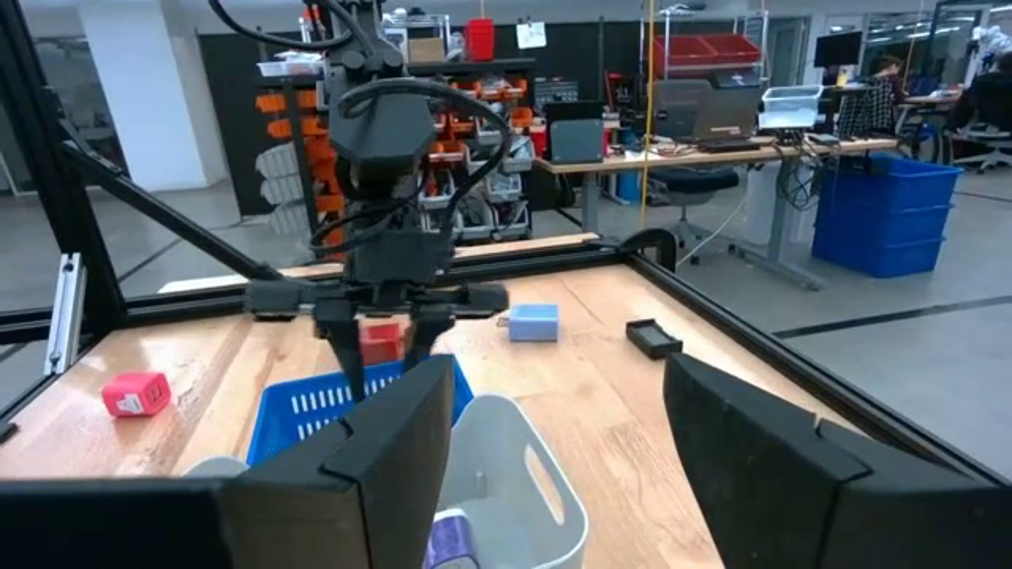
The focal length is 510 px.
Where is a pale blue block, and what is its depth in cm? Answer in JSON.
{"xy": [532, 316], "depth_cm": 55.8}
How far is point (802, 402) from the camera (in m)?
0.426
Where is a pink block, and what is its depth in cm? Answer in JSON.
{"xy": [135, 394], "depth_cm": 44.9}
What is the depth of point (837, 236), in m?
2.957
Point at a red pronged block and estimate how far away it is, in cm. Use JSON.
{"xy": [381, 337], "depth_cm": 53.0}
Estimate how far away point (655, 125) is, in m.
2.898
